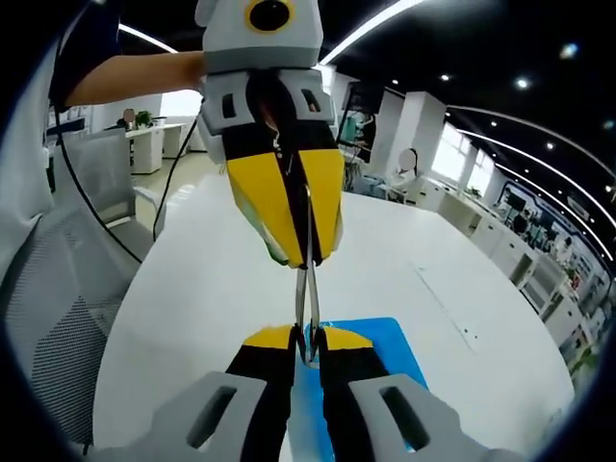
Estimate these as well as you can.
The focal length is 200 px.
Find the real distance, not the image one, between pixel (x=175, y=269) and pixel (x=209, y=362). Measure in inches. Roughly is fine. I'd say 7 in.
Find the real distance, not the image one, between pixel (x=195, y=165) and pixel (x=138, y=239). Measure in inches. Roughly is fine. I'd say 115 in.
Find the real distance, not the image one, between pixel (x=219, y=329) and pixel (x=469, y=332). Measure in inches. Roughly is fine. I'd say 18 in.
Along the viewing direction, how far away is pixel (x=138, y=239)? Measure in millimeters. It's 697 mm away.
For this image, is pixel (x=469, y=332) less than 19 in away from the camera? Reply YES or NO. YES
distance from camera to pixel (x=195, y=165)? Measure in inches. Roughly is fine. 120 in.
